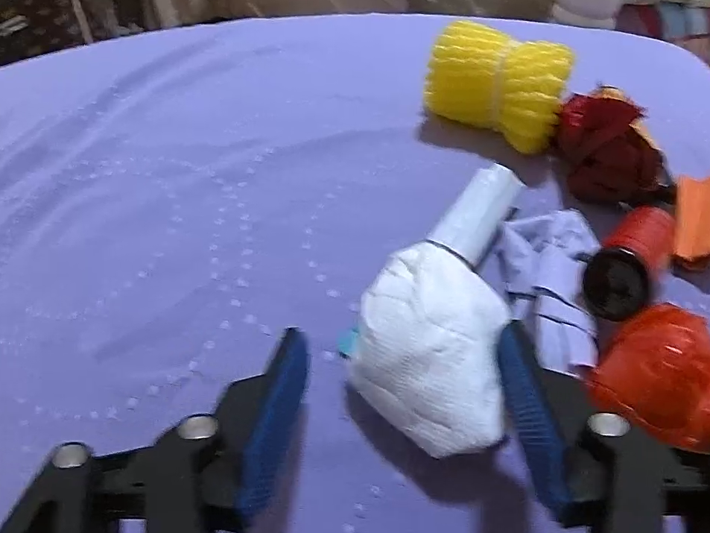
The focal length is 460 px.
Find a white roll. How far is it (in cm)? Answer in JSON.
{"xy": [485, 209], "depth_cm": 16.9}
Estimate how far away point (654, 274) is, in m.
0.118
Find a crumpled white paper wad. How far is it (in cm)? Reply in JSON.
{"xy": [440, 358], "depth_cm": 10.5}
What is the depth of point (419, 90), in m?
0.245
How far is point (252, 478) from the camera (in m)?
0.066
